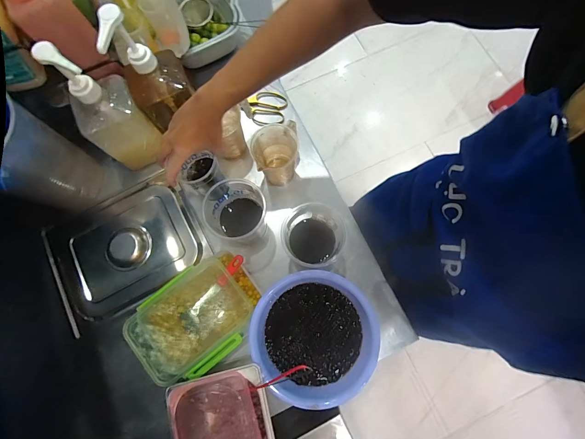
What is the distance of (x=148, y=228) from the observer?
25.92 inches

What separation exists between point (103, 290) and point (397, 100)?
4.966 feet

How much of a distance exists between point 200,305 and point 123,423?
30.4 centimetres

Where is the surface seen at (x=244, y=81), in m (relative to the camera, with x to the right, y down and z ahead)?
(-0.065, -0.187, 0.402)

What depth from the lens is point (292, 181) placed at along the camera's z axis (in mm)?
664

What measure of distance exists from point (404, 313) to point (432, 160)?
0.299 meters

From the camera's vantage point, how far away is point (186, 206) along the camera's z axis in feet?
2.223

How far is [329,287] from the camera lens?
0.578 m

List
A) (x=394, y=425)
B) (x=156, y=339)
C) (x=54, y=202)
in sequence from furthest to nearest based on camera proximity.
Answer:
(x=394, y=425), (x=54, y=202), (x=156, y=339)

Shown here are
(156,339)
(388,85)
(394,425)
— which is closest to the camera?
(156,339)

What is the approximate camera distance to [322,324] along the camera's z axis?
0.566 m

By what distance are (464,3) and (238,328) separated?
21.41 inches

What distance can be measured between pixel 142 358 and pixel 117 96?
0.475m

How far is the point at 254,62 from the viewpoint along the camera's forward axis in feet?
1.259

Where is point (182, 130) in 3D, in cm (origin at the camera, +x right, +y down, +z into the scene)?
(-16.7, -13.4, 45.1)

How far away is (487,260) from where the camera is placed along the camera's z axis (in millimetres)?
333

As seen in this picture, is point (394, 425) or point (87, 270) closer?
point (87, 270)

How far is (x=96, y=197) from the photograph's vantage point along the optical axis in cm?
65.9

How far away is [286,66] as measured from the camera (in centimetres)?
38.8

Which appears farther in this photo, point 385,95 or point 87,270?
point 385,95

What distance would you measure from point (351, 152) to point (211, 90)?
1234 mm

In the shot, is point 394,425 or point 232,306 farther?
point 394,425

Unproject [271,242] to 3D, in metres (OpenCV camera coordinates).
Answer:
(-0.045, 0.049, 0.635)
